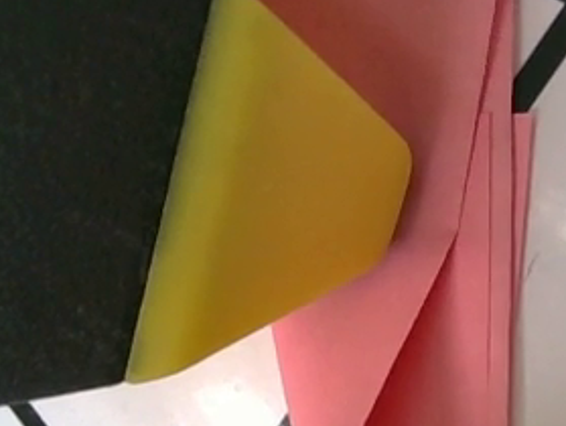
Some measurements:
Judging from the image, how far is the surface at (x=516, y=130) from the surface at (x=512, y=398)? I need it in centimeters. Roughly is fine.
approx. 3 cm

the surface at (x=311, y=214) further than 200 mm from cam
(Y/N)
N

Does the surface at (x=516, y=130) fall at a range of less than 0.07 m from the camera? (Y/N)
N

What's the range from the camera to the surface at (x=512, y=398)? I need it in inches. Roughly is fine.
approx. 4 in

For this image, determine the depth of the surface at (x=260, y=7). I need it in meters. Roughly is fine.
approx. 0.07 m

